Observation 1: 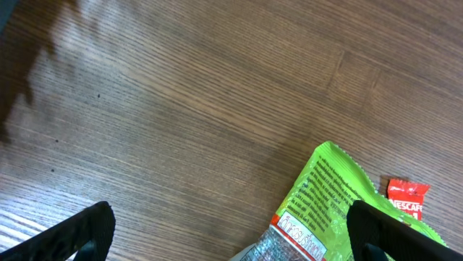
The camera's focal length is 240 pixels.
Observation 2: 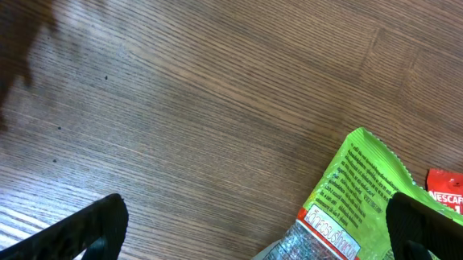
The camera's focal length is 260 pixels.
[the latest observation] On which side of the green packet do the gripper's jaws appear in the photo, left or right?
Left
